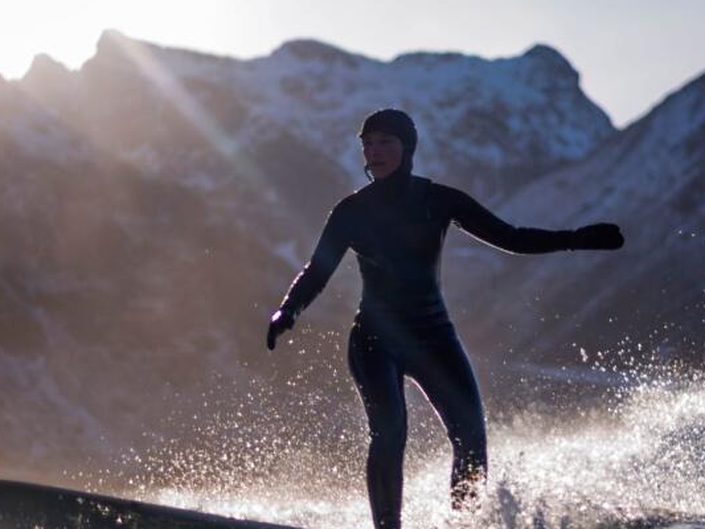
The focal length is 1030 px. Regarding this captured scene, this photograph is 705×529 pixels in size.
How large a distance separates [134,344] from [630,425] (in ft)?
66.7

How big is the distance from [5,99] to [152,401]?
10.5 m

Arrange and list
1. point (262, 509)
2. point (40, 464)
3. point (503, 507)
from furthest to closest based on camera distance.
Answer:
point (40, 464) → point (262, 509) → point (503, 507)

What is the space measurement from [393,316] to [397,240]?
18.0 inches

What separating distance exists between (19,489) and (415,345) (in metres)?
2.47

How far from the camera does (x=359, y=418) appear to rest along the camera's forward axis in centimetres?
2811

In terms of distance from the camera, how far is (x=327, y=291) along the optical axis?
5192cm

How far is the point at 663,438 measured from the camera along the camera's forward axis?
7.21 metres

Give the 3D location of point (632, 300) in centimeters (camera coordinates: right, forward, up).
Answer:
(1943, 6943, -252)

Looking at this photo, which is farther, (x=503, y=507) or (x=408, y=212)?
(x=408, y=212)

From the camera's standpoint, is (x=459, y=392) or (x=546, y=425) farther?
(x=546, y=425)

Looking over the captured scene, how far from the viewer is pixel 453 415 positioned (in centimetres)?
596

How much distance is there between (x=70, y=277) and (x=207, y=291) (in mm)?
4382

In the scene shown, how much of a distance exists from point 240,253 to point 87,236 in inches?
215

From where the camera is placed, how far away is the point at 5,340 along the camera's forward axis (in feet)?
79.3

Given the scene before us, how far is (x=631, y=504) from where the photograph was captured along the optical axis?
4.92m

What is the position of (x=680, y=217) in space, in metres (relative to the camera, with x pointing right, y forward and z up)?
(24.49, 74.65, 3.51)

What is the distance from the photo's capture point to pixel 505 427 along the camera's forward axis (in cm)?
2519

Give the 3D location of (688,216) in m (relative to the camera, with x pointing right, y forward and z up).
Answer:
(24.96, 74.22, 3.59)

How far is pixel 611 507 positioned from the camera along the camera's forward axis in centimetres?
476

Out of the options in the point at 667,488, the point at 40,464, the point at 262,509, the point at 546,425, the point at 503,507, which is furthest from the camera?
the point at 546,425

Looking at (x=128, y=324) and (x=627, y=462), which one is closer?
(x=627, y=462)

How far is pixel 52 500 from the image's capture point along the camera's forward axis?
19.6ft
